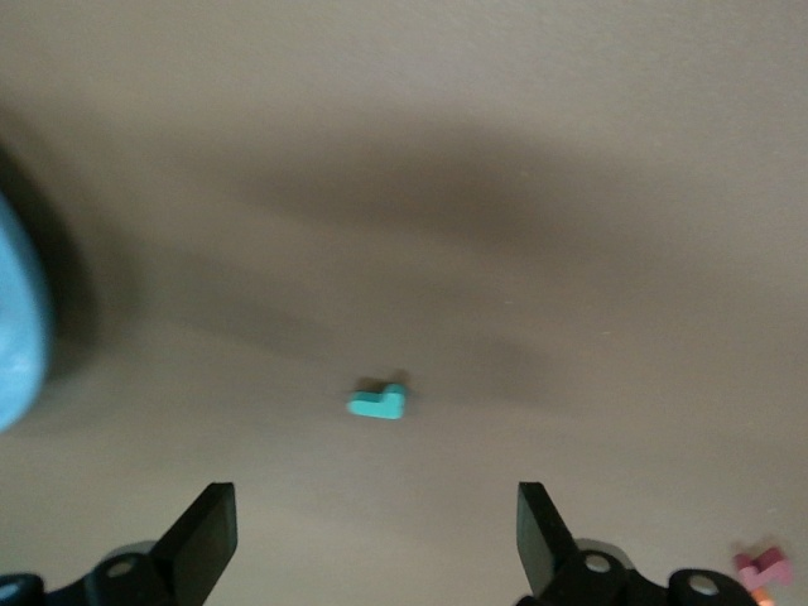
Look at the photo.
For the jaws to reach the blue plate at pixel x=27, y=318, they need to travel 0.152 m left, 0.054 m up and 0.047 m forward.
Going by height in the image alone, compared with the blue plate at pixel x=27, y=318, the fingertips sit lower.
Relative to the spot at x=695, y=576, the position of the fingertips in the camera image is higher.
